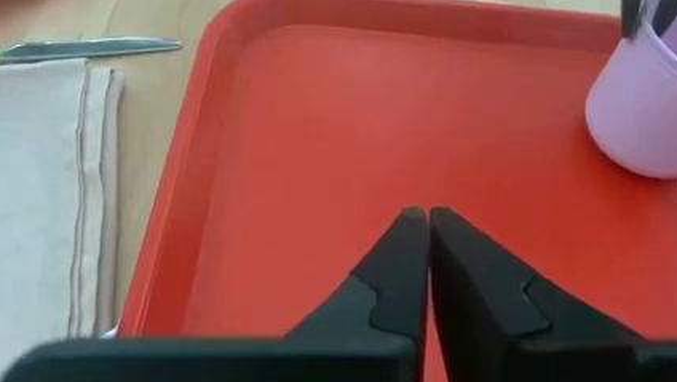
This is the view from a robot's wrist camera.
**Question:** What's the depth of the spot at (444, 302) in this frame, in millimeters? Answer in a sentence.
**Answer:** The spot at (444, 302) has a depth from the camera of 92mm.

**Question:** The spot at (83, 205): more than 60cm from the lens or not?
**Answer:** no

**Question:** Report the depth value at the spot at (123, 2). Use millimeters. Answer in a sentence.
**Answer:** The spot at (123, 2) is at a depth of 375mm.

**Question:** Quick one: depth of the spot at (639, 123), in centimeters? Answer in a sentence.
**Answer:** Relative to the camera, the spot at (639, 123) sits at a depth of 28.4cm.

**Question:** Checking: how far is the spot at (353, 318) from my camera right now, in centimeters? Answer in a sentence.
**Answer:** The spot at (353, 318) lies at roughly 6.4cm from the camera.

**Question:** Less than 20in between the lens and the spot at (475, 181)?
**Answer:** yes

